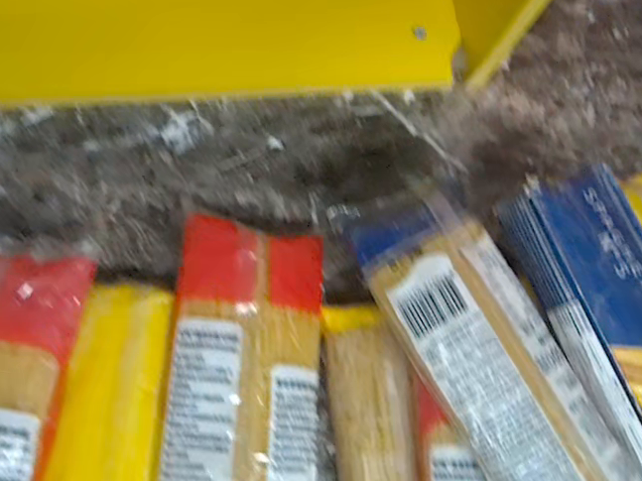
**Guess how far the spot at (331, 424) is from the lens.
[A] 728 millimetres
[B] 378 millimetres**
B

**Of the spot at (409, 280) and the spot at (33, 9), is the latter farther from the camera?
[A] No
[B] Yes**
B

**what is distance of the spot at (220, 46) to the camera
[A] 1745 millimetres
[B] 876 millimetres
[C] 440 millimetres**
C

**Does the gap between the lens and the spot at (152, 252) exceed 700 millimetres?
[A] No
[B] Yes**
A

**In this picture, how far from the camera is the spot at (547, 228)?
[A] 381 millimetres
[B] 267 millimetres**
A

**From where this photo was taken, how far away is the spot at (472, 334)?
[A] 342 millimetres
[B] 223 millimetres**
A

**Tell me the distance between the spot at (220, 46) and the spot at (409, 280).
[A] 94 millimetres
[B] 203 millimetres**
B

